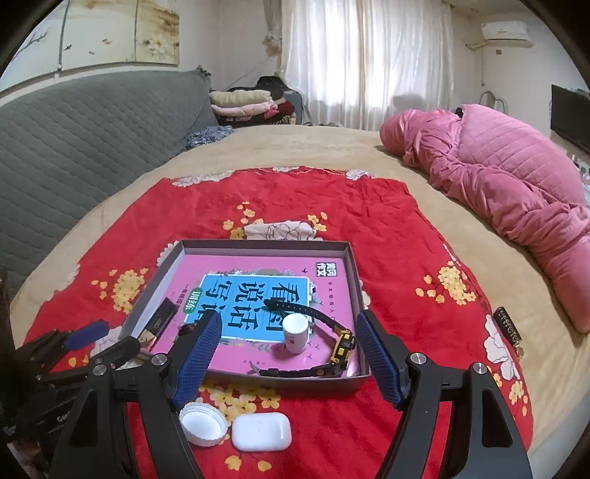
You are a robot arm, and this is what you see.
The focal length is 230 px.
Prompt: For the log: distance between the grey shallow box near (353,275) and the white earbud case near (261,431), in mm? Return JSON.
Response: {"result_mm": 237}

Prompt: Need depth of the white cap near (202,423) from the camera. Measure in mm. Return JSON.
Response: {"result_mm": 163}

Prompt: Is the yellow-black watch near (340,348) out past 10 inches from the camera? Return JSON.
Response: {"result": false}

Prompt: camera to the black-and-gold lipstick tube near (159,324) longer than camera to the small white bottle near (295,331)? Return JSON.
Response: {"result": true}

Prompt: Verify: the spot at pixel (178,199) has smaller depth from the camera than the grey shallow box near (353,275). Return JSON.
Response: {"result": false}

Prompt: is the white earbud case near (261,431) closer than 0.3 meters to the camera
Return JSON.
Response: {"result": true}

